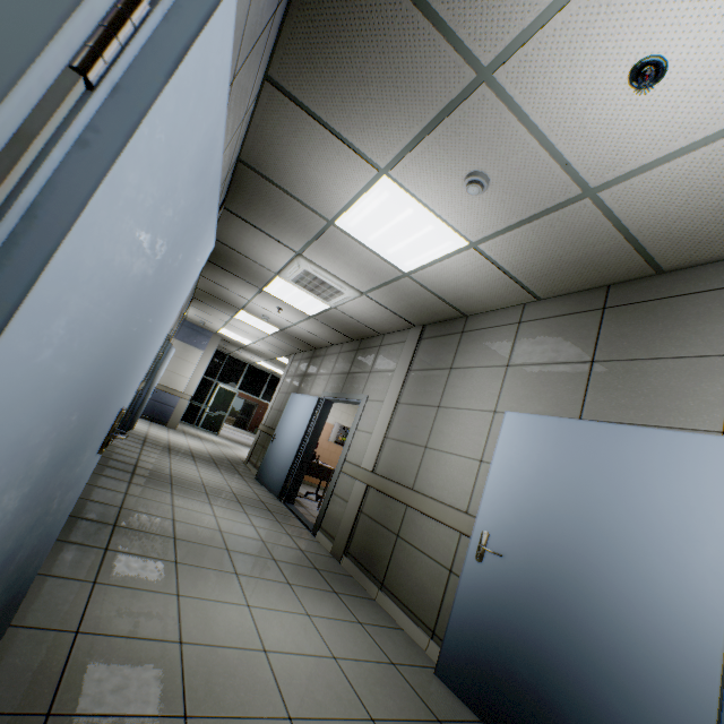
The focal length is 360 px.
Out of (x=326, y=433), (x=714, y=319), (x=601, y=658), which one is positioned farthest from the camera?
(x=326, y=433)

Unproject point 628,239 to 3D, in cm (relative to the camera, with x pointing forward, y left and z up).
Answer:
(254, -187, 86)

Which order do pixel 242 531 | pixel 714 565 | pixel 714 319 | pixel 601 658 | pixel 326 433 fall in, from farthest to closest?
pixel 326 433 > pixel 242 531 > pixel 714 319 > pixel 601 658 > pixel 714 565

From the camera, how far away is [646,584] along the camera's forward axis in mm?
1948

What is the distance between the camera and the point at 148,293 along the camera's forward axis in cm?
119

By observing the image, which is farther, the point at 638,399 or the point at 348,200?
the point at 348,200

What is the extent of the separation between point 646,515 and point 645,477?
21 centimetres

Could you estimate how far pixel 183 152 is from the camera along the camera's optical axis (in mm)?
895

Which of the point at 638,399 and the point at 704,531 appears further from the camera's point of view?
the point at 638,399

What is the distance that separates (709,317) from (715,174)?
2.96 feet

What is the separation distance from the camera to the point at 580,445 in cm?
251

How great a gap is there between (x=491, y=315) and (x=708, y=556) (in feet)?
9.08

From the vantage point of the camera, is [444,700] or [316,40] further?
[444,700]

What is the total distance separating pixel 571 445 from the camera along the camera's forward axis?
8.38ft

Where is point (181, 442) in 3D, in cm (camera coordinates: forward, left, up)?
(917, 457, -205)

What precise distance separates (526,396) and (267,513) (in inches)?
164

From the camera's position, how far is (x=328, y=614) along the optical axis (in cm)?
296

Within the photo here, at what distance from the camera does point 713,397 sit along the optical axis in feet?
7.08

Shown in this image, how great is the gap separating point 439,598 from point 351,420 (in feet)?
26.8

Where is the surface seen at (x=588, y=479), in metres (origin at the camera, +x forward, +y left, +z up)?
(2.38, -1.49, -0.77)

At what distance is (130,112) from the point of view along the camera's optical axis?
0.63 m

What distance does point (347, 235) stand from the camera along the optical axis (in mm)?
3762

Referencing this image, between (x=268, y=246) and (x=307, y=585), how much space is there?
384 centimetres
